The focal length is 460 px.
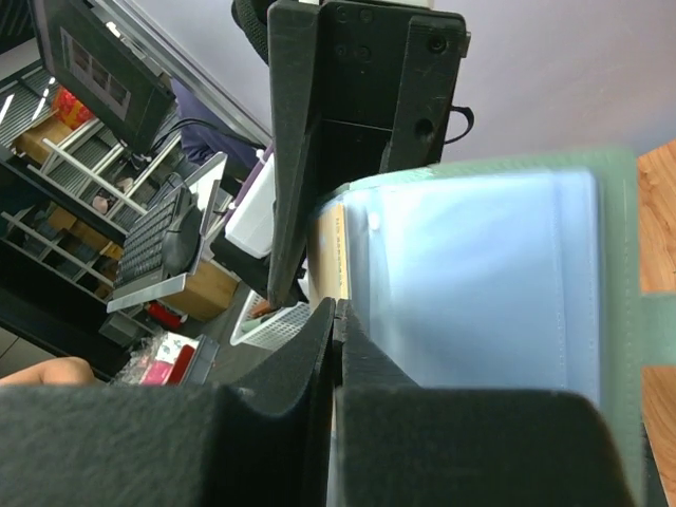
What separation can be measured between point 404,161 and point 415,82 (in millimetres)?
31

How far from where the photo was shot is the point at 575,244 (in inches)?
4.42

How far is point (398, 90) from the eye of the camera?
0.181m

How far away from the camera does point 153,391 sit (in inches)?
1.36

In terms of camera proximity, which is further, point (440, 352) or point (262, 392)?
point (440, 352)

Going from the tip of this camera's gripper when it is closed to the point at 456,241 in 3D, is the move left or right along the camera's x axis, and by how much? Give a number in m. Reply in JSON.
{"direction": "right", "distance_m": 0.032}

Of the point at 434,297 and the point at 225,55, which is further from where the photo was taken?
the point at 225,55

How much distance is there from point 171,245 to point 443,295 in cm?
51.6

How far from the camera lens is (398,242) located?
13.3 centimetres

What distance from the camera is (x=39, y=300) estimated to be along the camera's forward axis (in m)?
4.215

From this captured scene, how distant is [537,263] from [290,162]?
10.5cm

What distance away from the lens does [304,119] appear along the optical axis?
182 millimetres

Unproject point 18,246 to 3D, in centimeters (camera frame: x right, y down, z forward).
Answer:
(-293.7, -6.3, 428.3)

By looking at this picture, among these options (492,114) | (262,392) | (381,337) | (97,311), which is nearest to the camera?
(262,392)

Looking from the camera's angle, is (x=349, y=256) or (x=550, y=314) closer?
(x=550, y=314)

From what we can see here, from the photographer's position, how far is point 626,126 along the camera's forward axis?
2.001 feet

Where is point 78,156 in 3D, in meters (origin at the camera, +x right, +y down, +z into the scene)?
(-2.252, -0.842, 4.028)

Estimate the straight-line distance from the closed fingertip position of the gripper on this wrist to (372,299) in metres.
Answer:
0.013

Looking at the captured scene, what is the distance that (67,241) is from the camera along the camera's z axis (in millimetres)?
4437

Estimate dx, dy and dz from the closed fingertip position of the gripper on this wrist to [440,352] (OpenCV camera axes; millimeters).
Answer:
(30, 10, -18)

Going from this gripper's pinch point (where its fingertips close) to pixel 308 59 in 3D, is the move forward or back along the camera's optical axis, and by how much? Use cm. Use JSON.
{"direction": "forward", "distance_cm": 3.0}

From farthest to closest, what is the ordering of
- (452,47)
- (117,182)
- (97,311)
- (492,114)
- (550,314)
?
(97,311), (117,182), (492,114), (452,47), (550,314)

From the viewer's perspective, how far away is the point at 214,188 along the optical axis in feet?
1.957

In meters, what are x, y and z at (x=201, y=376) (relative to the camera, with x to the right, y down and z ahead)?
(-1.041, 0.943, 3.525)

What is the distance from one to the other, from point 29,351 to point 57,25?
382.6cm

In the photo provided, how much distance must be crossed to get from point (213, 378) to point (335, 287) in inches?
139.73

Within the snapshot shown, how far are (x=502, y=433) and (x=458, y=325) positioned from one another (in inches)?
3.95
